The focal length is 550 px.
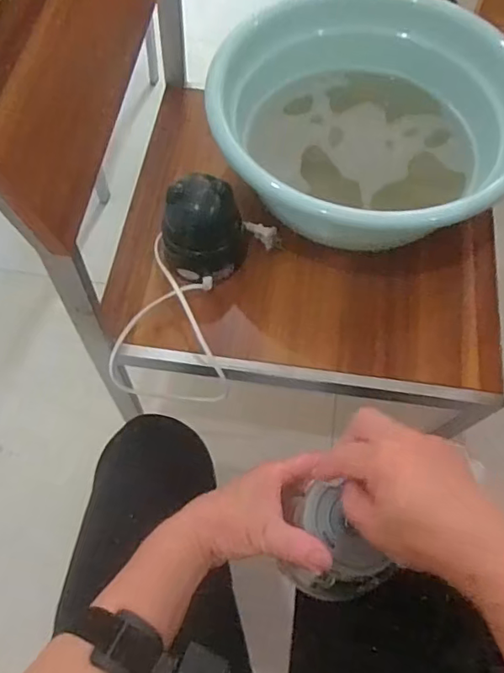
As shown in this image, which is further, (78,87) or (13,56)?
(78,87)

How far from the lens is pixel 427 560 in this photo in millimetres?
309

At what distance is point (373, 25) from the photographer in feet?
2.038

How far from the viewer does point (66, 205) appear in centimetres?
43.5

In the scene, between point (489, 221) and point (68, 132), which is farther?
point (489, 221)

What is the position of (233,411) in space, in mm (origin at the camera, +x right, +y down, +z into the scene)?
(-34, 138, 1002)

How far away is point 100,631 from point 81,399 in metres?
0.729

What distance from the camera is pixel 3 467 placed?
38.66 inches

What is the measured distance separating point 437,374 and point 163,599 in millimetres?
385

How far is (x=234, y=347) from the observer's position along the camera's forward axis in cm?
61.2

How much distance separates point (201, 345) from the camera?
603mm

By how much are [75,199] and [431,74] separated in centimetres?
50.7

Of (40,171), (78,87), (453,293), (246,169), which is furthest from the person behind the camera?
(453,293)

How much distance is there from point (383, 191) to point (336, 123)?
0.117 m

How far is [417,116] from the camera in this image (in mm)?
715

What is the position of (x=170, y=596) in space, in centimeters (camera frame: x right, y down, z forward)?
(-5.6, 17.7, 36.8)

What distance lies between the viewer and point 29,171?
0.391 m

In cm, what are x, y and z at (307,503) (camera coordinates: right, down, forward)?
(4.0, 12.2, 39.7)

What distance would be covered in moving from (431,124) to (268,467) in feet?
1.698

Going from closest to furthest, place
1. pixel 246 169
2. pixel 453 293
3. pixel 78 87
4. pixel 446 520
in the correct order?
pixel 446 520, pixel 78 87, pixel 246 169, pixel 453 293

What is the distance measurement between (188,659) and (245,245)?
0.462 m

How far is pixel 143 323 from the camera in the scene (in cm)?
62.1

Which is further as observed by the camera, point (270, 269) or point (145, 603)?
point (270, 269)
